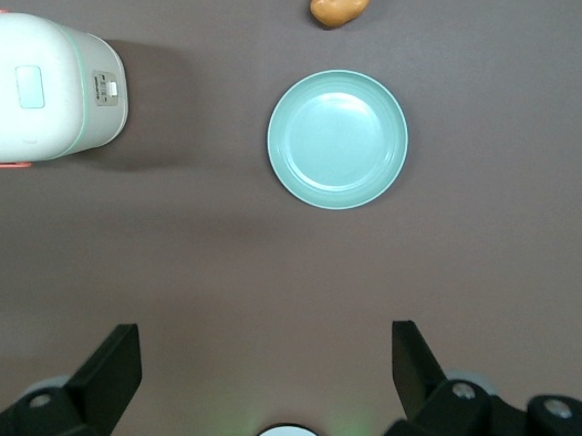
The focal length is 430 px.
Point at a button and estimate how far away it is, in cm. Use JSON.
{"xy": [30, 87], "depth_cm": 44.7}
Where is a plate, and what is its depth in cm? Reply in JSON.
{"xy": [338, 131], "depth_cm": 61.5}
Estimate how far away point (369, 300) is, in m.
0.664
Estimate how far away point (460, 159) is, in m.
0.624
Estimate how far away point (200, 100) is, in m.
0.624
